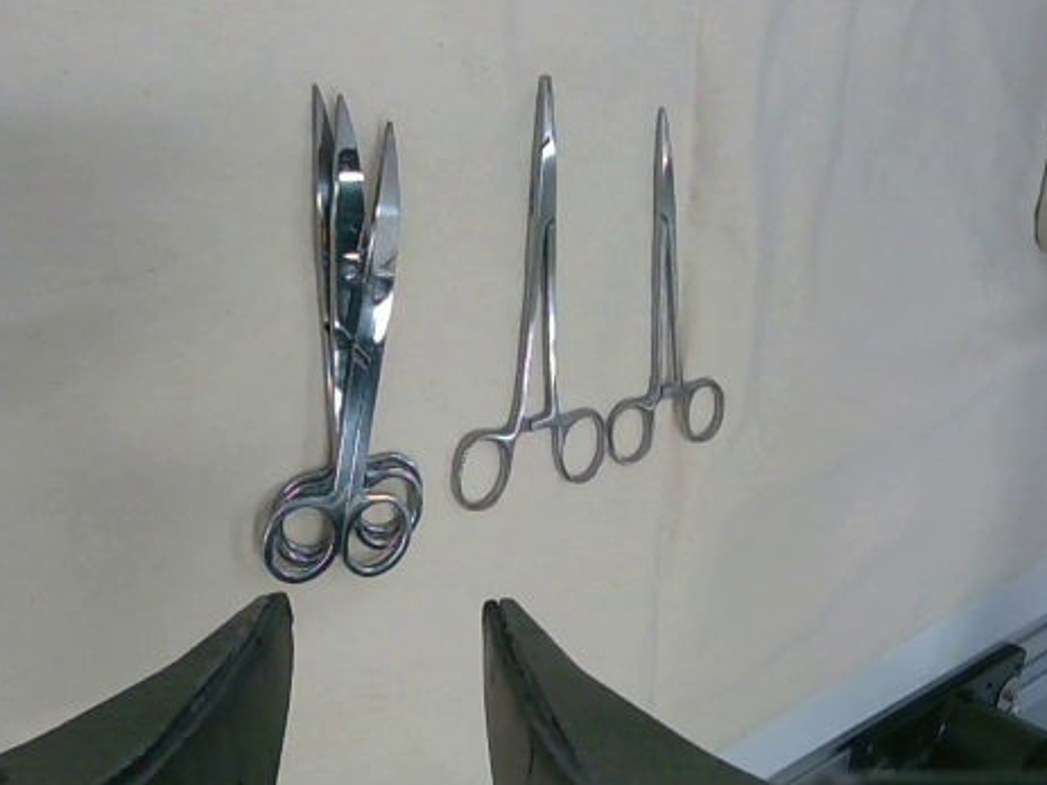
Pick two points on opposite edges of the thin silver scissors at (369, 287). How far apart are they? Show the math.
Actual size: about 12.8 cm
Edges: (338, 556), (388, 124)
Size in pixels = sqrt((388 - 338)^2 + (556 - 124)^2) = 435 px
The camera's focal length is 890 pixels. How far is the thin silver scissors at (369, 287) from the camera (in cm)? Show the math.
Depth = focal length * actual size / size in pixels = 890 * 12.8 / 435 = 26.2 cm
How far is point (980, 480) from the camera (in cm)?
52.2
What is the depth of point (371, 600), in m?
0.30
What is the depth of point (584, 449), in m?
0.34
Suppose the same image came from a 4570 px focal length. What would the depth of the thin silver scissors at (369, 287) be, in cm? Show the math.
Depth = focal length * actual size / size in pixels = 4570 * 12.8 / 435 = 134.5 cm
